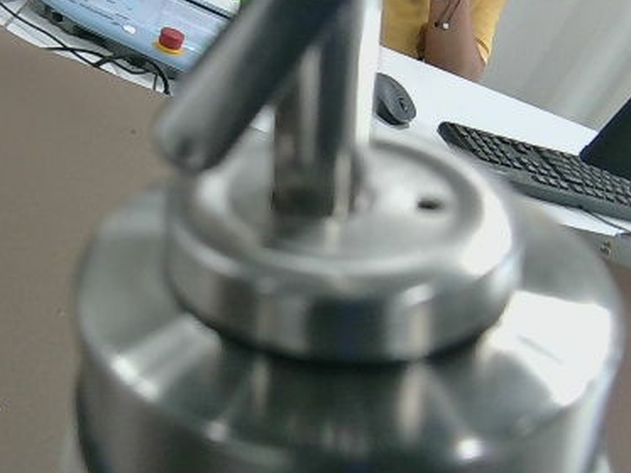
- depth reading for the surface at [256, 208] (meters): 0.135
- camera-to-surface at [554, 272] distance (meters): 0.146
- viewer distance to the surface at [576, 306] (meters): 0.141
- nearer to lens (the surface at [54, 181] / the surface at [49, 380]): surface at [49, 380]
